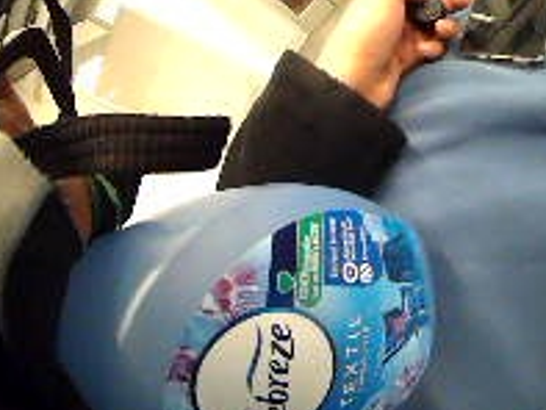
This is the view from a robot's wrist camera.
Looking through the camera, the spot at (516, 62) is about 48 millimetres away.
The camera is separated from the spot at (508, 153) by 61 millimetres.
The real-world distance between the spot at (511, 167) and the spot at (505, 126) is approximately 26 millimetres.
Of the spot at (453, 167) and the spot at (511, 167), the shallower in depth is the spot at (511, 167).
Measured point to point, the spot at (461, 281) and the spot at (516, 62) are 146 millimetres apart.
